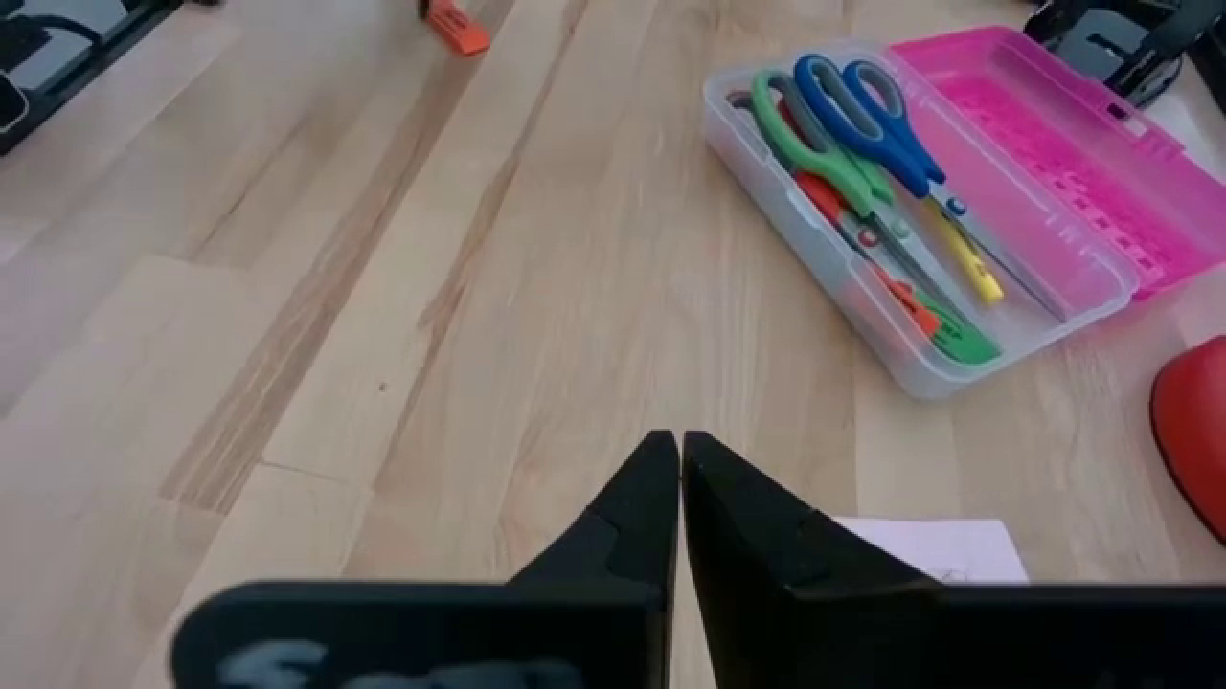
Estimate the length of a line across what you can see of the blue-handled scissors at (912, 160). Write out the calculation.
True span ≈ 18.4 cm
Opposite edges: (815, 53), (1046, 309)
Apparent span = √((1046 − 815)² + (309 − 53)²) = 345 px
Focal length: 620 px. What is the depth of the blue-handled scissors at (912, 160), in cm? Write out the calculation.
Distance = focal length × true span ÷ apparent span = 620 × 18.4 ÷ 345 = 33.1 cm
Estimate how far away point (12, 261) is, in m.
0.263
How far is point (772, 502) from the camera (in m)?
0.076
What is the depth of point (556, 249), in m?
0.307
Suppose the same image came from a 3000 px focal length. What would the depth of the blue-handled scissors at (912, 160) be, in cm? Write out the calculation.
Distance = focal length × true span ÷ apparent span = 3000 × 18.4 ÷ 345 = 160.0 cm
